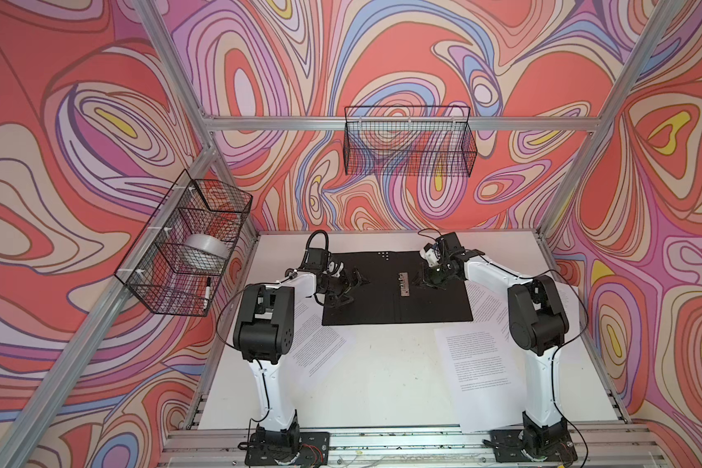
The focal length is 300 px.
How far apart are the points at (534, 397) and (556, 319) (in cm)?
18.7
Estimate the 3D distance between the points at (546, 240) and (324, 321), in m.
0.975
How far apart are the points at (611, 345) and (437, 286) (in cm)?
54.3
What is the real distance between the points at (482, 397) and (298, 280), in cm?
60.8
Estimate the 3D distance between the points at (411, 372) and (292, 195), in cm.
76.4
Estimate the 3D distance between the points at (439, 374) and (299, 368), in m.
0.412
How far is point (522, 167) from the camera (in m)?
1.075
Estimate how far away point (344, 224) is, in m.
1.251
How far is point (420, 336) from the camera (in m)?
0.944
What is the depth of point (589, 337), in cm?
100.1
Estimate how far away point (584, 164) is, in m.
1.023
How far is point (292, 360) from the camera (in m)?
0.895
